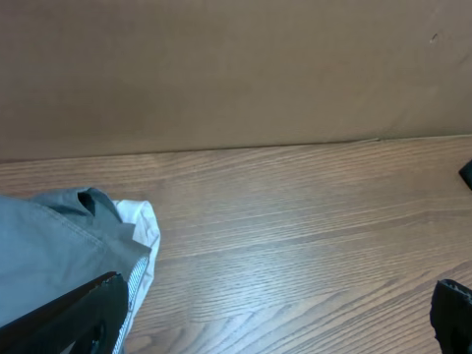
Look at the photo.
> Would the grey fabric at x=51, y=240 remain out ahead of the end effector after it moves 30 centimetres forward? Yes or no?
No.
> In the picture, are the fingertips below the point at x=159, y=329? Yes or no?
No.
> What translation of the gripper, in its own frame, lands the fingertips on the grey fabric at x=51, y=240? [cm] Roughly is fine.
left by 23, down by 13 and forward by 19
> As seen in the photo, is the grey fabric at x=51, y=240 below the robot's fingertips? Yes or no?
No.
